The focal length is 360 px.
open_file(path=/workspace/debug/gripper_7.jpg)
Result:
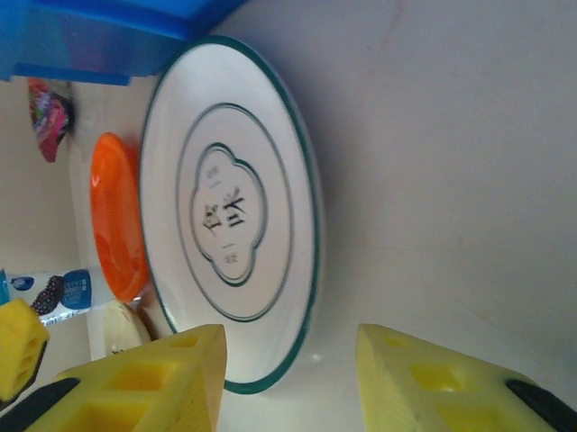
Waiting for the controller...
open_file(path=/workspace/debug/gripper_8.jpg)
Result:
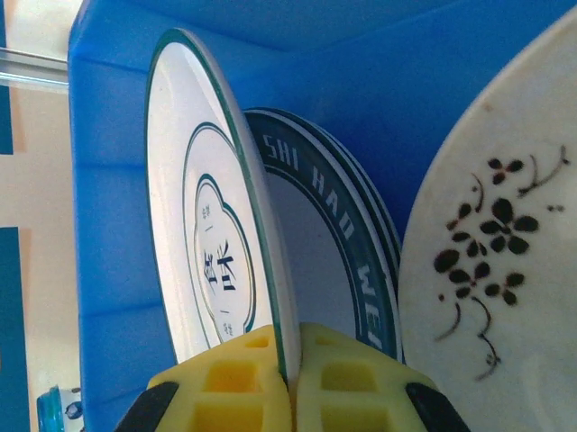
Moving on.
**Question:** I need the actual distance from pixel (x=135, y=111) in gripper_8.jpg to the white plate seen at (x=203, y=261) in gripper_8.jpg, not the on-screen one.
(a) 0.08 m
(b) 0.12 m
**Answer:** b

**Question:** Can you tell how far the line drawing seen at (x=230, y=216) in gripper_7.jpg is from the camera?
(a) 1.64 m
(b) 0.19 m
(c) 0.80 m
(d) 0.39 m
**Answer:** b

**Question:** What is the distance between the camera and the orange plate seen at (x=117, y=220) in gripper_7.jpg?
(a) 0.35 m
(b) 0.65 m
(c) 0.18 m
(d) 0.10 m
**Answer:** a

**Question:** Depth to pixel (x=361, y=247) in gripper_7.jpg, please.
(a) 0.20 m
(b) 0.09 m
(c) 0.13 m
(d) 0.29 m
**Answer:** c

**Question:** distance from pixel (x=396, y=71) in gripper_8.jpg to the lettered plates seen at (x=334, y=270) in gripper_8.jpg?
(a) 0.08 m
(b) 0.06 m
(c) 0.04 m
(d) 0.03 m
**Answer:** a

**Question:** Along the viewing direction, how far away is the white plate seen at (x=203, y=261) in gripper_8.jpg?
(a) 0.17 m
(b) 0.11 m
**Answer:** a

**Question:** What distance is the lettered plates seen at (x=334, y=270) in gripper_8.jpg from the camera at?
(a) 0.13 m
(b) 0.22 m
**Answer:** a

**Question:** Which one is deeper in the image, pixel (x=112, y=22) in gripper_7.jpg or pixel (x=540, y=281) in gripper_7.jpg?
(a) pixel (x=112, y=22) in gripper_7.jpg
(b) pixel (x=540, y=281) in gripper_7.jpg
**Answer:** a

